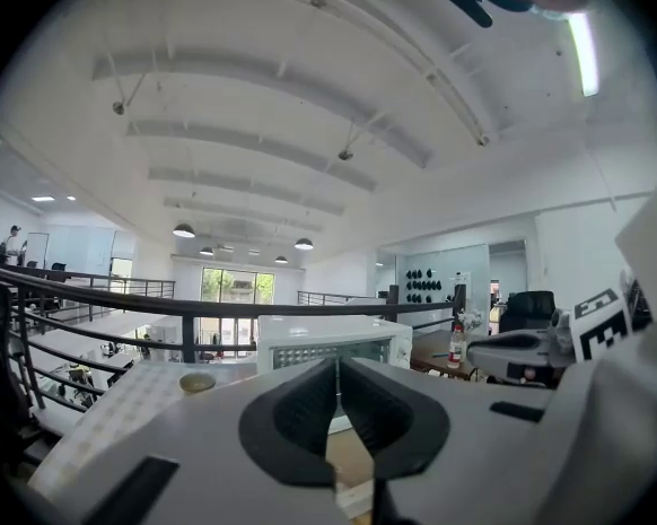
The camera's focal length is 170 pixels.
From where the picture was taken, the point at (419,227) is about 2.8 m away.
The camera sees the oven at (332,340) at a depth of 0.4 m.
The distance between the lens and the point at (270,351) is 0.3 m.
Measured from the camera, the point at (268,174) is 3.6 m away.
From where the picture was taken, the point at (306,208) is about 4.8 m away.
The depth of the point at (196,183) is 3.4 m.
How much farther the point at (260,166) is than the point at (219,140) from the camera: 0.9 m.
